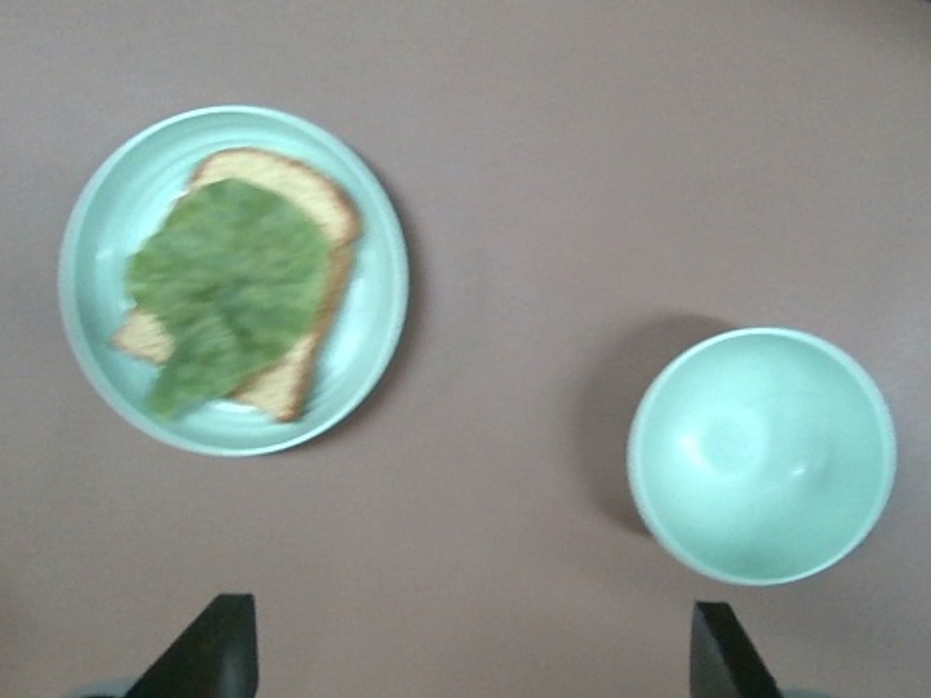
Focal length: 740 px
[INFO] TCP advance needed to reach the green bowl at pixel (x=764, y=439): 10.3 in
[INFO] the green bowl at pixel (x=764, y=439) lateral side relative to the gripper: right
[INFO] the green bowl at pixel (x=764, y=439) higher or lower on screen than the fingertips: higher
